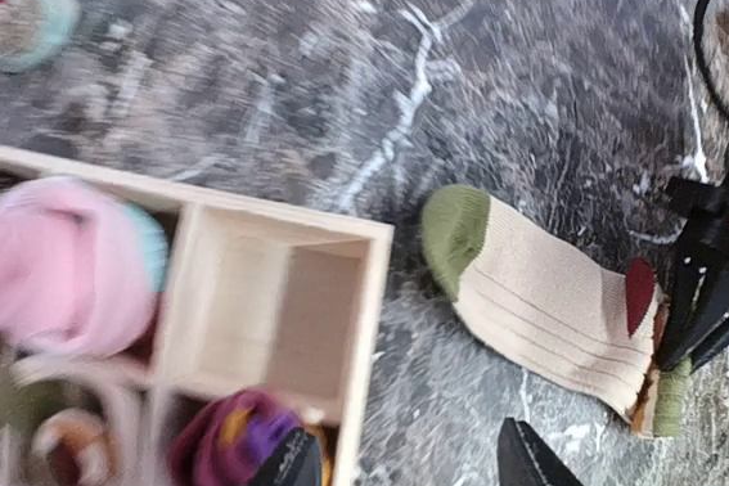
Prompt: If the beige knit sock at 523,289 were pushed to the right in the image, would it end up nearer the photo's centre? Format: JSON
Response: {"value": "no"}

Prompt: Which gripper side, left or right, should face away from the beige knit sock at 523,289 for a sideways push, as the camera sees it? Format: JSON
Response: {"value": "left"}

